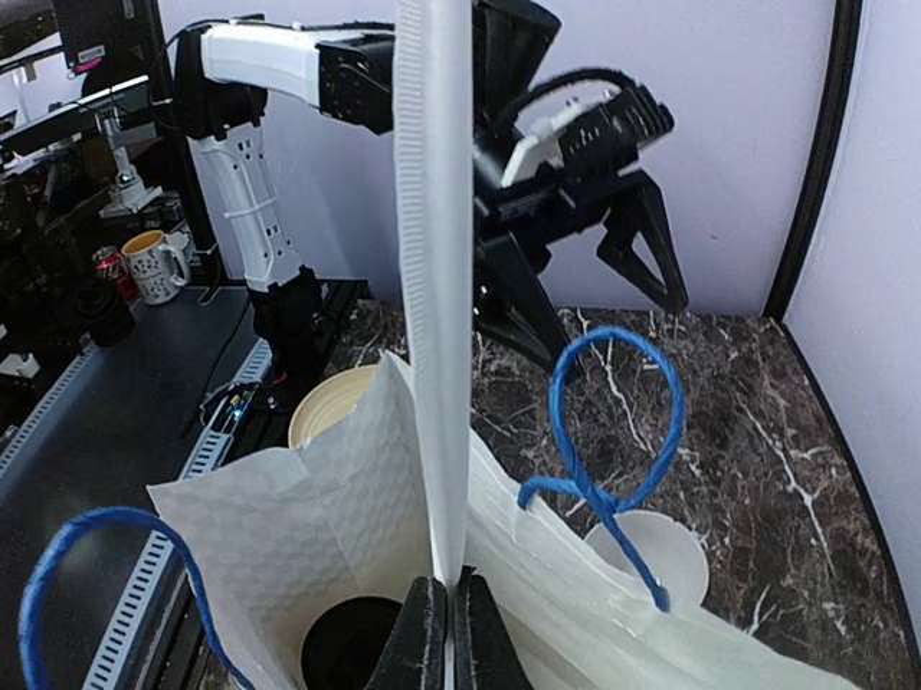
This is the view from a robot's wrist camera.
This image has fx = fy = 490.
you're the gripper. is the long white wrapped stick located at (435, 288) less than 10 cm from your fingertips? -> yes
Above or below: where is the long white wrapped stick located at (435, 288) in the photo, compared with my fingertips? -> above
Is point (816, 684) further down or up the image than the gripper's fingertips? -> down
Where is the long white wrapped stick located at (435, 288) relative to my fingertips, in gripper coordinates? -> left by 0.2 cm; up by 6.4 cm; forward by 0.6 cm
